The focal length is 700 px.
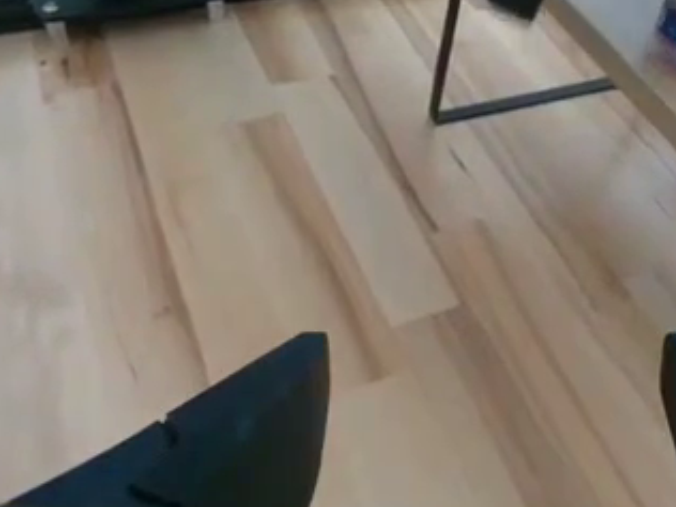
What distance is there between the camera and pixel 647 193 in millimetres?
430

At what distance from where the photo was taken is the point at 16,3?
19.45 inches

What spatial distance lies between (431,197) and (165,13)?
0.812 feet

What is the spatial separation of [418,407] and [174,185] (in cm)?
19.4

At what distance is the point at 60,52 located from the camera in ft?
1.613

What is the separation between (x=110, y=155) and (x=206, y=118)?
0.204 feet

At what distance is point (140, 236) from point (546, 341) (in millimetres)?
227

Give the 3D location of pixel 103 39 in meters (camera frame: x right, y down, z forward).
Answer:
(-0.159, -0.148, 0.504)

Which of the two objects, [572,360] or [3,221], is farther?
[3,221]

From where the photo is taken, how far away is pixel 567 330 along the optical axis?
14.33 inches

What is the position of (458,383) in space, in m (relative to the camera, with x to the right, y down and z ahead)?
(0.061, 0.065, 0.343)

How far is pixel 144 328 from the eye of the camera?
0.360 meters

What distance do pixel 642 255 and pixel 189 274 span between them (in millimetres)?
260

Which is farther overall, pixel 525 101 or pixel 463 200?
pixel 525 101

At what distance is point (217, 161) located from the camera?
0.434 meters

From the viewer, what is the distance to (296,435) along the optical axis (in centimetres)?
9.0

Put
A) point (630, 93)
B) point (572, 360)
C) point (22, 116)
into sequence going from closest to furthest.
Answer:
point (630, 93) < point (572, 360) < point (22, 116)

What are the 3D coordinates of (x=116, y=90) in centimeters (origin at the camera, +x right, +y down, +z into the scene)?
(-14.0, -10.5, 47.1)

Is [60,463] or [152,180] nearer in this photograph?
[60,463]

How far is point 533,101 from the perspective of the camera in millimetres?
482

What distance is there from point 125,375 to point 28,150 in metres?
0.168

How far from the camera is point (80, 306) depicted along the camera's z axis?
367 mm

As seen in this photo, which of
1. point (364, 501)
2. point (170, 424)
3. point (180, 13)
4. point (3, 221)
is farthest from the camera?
point (180, 13)
